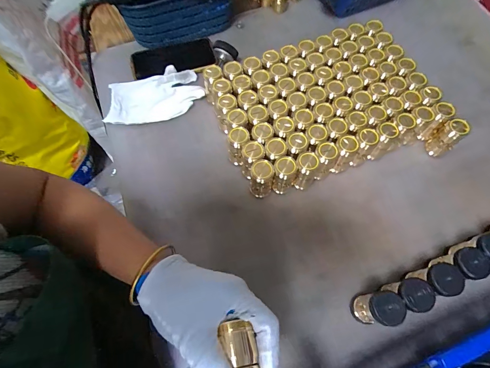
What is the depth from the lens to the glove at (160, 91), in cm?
50.0
